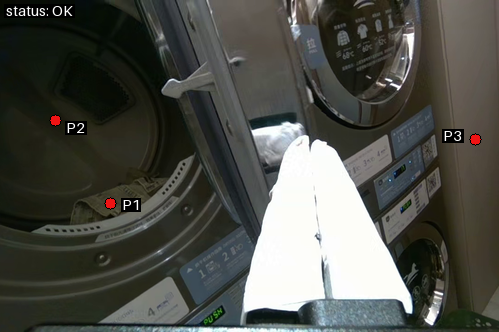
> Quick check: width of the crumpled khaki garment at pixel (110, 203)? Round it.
Approximately 2 in
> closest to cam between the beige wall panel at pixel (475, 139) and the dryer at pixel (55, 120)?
The dryer
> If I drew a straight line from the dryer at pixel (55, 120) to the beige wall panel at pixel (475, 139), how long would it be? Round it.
Approximately 56 in
